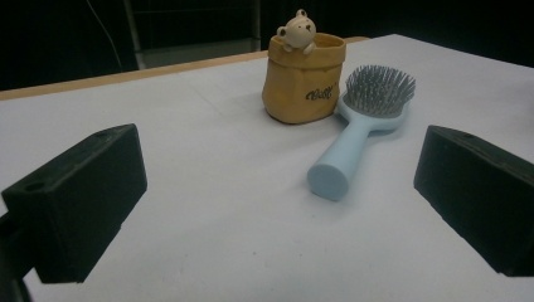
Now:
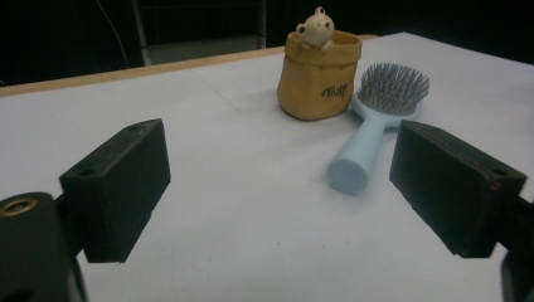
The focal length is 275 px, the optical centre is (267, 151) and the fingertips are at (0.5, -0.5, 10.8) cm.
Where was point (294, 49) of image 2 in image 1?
[276, 52]
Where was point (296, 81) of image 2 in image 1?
[279, 84]
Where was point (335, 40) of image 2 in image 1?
[318, 43]
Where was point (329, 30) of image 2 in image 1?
[310, 33]
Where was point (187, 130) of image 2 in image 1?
[168, 135]
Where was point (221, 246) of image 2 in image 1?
[194, 256]
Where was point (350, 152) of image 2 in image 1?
[331, 156]
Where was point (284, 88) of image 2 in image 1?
[268, 92]
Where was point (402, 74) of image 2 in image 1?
[388, 77]
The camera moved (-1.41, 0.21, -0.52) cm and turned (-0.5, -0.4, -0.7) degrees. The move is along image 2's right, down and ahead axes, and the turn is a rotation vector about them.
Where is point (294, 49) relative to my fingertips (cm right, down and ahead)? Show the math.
Same point in image 1: (276, 52)
Lens distortion: small
Corrected for the turn = (276, 52) rotated by (0.5, 0.4, 0.7) degrees = (279, 49)
Shift in x = 279 - 294 = -15 px
Pixels from centre = 279 - 267 = 12 px
Depth = (focal length * move right - pixels from centre * move ahead) / shift = (275 * (-1.41) - 12 * (-0.52)) / (-15) = (-387.75 - (-6.24)) / (-15) = -381.51 / (-15) = 25.4 cm
Right of the camera = (x - centre x) * depth / focal length = (294 - 267) * 25.4 / 275 = 2.5 cm
Down from the camera = (y - centre y) * depth / focal length = (49 - 151) * 25.4 / 275 = -9.4 cm
From the fingertips = (right, down, depth) - fingertips = (2.5, -9.4, 25.4) - (0.5, -0.5, 10.8) = (2.0, -8.9, 14.6) cm
Would the fingertips close on that exact spot? no
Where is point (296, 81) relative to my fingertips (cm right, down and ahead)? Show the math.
Same point in image 1: (279, 84)
Lens distortion: small
Corrected for the turn = (279, 84) rotated by (0.5, 0.4, 0.7) degrees = (282, 82)
Shift in x = 282 - 296 = -14 px
Pixels from centre = 282 - 267 = 15 px
Depth = (focal length * move right - pixels from centre * move ahead) / shift = (275 * (-1.41) - 15 * (-0.52)) / (-14) = (-387.75 - (-7.8)) / (-14) = -379.95 / (-14) = 27.1 cm
Right of the camera = (x - centre x) * depth / focal length = (296 - 267) * 27.1 / 275 = 2.9 cm
Down from the camera = (y - centre y) * depth / focal length = (81 - 151) * 27.1 / 275 = -6.9 cm
From the fingertips = (right, down, depth) - fingertips = (2.9, -6.9, 27.1) - (0.5, -0.5, 10.8) = (2.4, -6.4, 16.3) cm
Would the fingertips close on that exact spot? no
